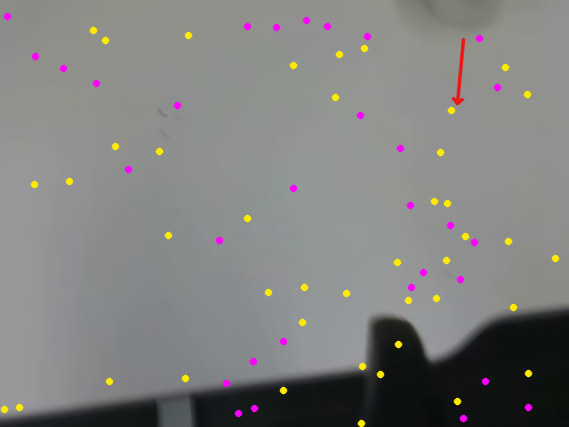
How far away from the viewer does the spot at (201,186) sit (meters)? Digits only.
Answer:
0.533
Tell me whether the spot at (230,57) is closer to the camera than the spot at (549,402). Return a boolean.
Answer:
True
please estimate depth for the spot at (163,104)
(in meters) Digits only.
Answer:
0.566
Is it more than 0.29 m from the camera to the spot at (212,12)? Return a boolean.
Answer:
True
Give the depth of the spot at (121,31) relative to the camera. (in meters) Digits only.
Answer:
0.598
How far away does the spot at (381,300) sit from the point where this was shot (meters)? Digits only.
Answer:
0.492
